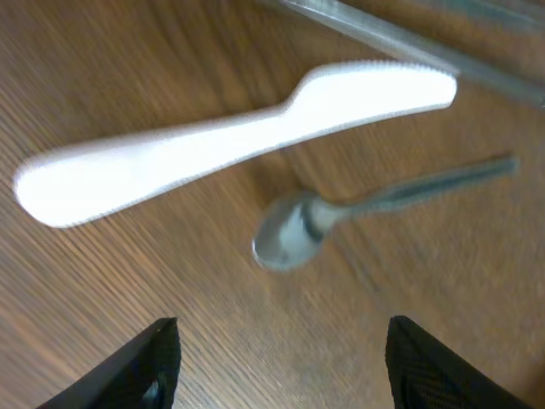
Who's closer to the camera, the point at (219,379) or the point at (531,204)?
The point at (219,379).

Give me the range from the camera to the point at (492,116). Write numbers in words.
Seventeen centimetres.

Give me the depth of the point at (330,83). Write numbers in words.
Fourteen centimetres.

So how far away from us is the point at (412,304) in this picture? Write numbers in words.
Seventeen centimetres.

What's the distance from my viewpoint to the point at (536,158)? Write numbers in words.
Eighteen centimetres.

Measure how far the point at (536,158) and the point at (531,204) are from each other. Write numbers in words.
Two centimetres.

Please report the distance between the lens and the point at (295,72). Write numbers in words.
Fifteen centimetres.

